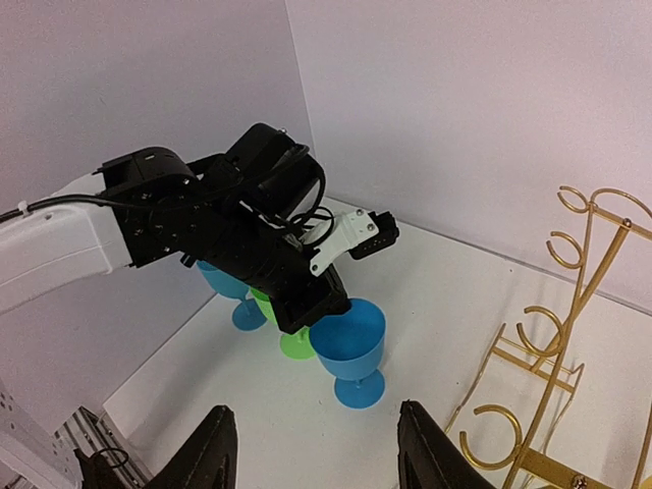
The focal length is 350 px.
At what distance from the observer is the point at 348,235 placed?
12.91 inches

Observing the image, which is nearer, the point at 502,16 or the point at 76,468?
the point at 76,468

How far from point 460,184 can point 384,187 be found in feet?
0.601

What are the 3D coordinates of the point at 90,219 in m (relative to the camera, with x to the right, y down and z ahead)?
(-0.140, -0.016, 0.183)

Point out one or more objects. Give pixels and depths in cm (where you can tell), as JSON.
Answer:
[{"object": "rack", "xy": [555, 377], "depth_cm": 15.6}, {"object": "blue wine glass", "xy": [350, 344]}]

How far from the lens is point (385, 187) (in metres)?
0.762

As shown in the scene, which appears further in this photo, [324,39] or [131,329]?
[324,39]

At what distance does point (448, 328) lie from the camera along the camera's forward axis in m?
0.559

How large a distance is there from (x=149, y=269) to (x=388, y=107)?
52.9 cm

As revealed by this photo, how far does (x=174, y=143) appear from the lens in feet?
1.715

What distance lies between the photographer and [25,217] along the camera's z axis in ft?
0.574

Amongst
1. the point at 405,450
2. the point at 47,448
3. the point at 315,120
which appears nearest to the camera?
the point at 405,450

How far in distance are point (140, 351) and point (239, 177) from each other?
503 millimetres

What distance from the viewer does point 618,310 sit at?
492 mm

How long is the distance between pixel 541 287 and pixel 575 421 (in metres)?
0.267

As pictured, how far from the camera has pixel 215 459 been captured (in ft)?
0.240

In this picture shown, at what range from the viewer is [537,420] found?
0.143m

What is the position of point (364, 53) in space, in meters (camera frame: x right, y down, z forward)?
(0.083, -0.353, 0.577)
